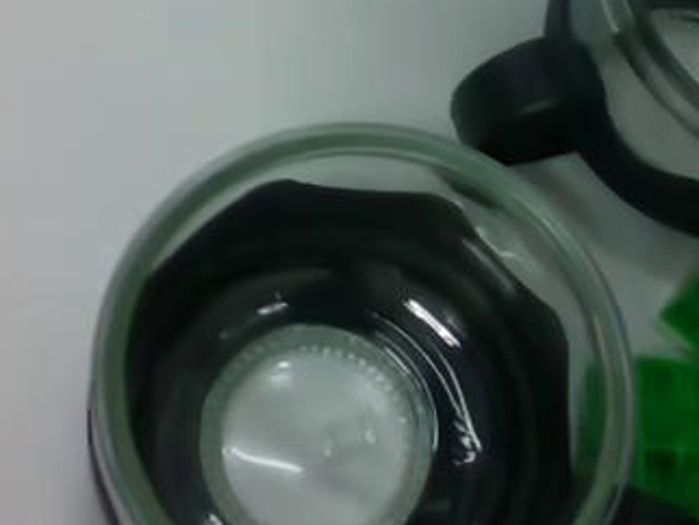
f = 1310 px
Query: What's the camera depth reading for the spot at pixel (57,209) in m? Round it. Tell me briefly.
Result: I'd say 0.23 m.
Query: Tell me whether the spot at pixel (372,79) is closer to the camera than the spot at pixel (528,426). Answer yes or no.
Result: No
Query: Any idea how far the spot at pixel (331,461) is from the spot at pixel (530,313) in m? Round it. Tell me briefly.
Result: Straight line: 0.04 m.
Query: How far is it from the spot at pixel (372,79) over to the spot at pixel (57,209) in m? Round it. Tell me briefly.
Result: My estimate is 0.06 m.
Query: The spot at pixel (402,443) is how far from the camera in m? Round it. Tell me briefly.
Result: I'd say 0.23 m.
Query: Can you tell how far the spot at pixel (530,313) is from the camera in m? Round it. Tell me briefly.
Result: Around 0.21 m.
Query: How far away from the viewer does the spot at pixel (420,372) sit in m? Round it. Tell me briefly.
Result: Roughly 0.23 m.
